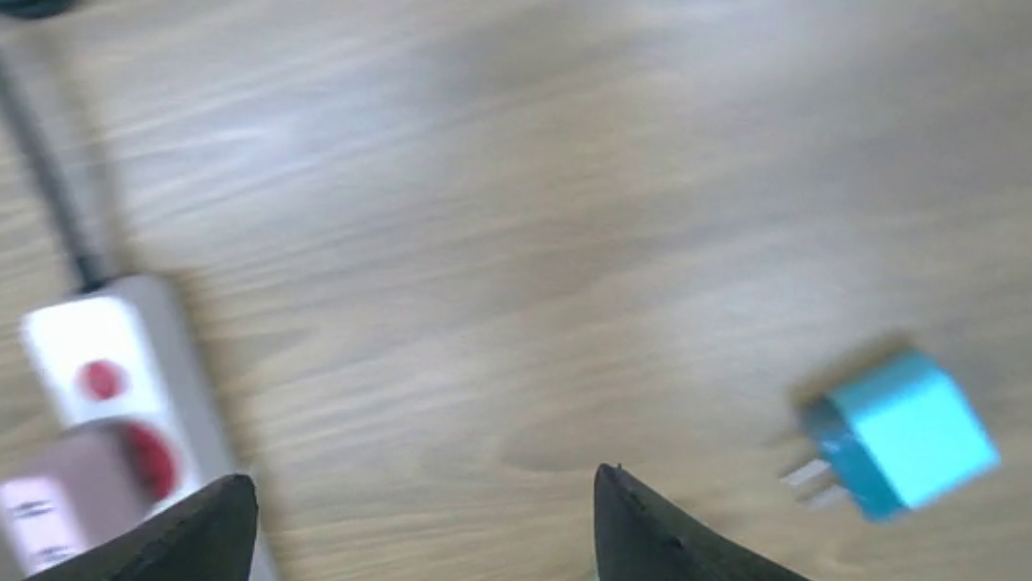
Q: If you swept your gaze across the photo from one side edge to the other, which edge, right or left, should you start from to reach the teal adapter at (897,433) as late as possible?
A: Left.
Q: Listing them right to left as the camera sees them, which should I name first, the teal adapter or the red button at (101,379)?
A: The teal adapter.
Q: Which image half, right or left, should the arm drop a lid in so it is on the other side from the red button at (101,379)?
A: Right.
